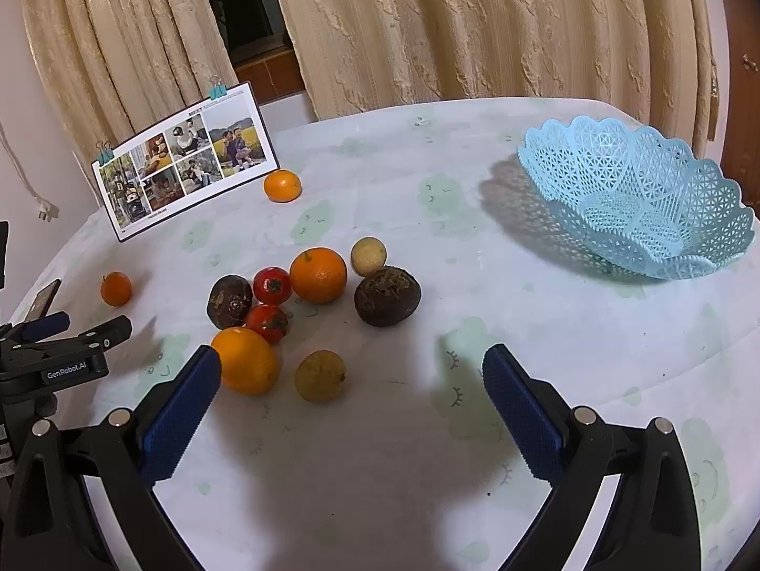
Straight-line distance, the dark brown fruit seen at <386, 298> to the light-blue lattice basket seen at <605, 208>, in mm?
208 mm.
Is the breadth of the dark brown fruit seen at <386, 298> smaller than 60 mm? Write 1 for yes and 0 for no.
1
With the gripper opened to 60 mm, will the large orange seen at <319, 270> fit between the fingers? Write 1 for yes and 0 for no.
1
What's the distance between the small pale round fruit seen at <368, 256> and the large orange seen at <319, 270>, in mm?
37 mm.
